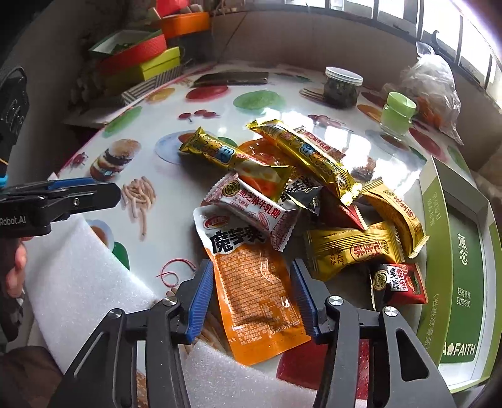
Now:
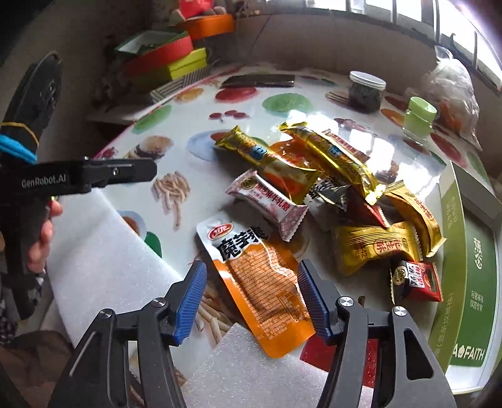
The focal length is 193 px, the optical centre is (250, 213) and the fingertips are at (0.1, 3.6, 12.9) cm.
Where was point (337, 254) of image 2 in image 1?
[311, 260]
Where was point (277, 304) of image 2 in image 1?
[257, 311]
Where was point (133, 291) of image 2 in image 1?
[105, 306]
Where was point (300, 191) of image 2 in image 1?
[273, 191]
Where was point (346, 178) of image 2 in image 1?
[320, 177]
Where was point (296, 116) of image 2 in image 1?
[269, 113]
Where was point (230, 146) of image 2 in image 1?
[195, 149]
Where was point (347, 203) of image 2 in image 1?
[319, 206]
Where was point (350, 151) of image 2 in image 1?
[324, 149]
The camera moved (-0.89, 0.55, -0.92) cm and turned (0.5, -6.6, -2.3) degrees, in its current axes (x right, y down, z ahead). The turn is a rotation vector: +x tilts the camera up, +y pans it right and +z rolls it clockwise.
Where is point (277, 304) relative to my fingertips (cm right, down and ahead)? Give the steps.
Same point in image 1: (257, 311)
Lens distortion: too large to triangulate
Depth ≈ 11.6 cm
Right of the camera ≈ 1.8 cm
Down from the camera ≈ 6.0 cm
Offset = (right, down, depth) - fingertips = (1.8, 6.0, 11.6) - (0.1, 3.6, 12.9) = (1.7, 2.4, -1.3) cm
Between the fingers? no
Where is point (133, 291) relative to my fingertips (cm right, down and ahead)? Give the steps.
Same point in image 1: (105, 306)
Lens distortion: too large to triangulate
Depth ≈ 13.1 cm
Right of the camera ≈ -9.8 cm
Down from the camera ≈ 6.6 cm
Offset = (right, down, depth) - fingertips = (-9.8, 6.6, 13.1) - (0.1, 3.6, 12.9) = (-9.9, 3.0, 0.2) cm
Between the fingers? no
